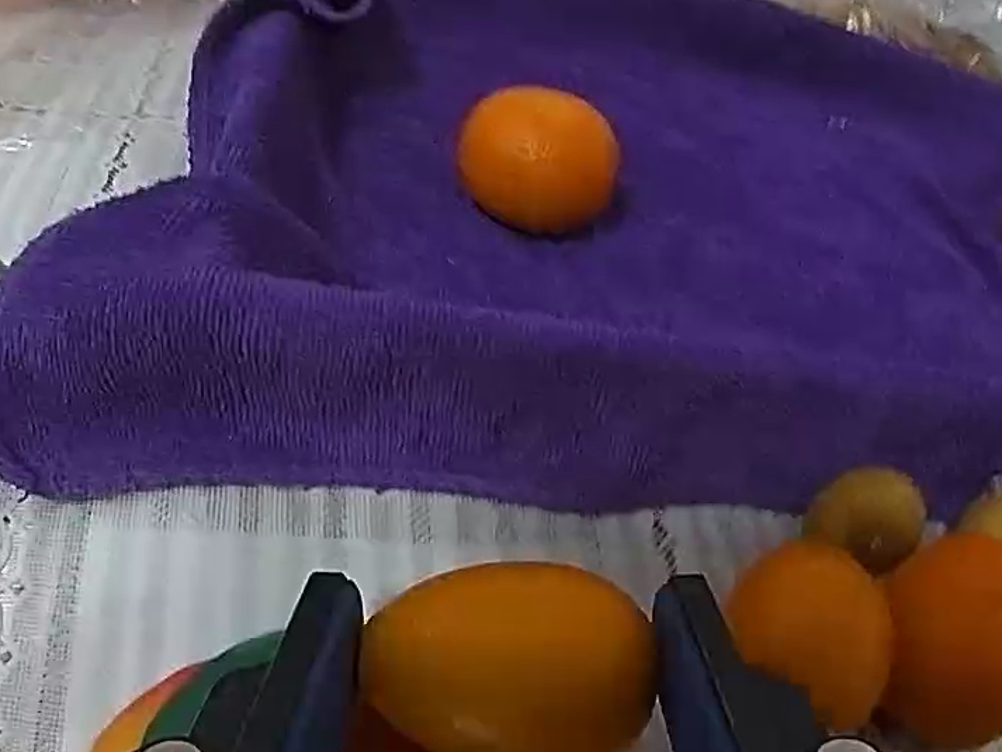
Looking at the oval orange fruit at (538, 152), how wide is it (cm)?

I'd say 4 centimeters.

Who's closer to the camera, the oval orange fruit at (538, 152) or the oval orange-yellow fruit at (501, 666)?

The oval orange-yellow fruit is nearer the lens.

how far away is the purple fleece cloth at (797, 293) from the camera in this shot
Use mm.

That's 227 millimeters.

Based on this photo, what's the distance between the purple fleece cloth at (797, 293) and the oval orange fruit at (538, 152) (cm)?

~8 centimeters

